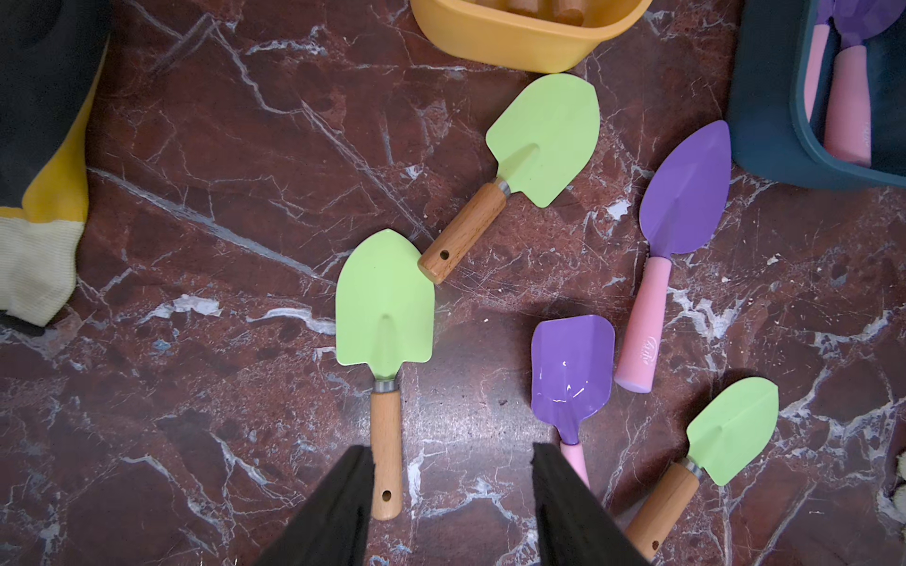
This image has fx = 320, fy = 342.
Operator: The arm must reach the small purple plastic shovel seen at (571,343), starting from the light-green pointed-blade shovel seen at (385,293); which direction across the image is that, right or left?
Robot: right
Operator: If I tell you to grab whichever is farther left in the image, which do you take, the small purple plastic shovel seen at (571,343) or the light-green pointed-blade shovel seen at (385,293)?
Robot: the light-green pointed-blade shovel
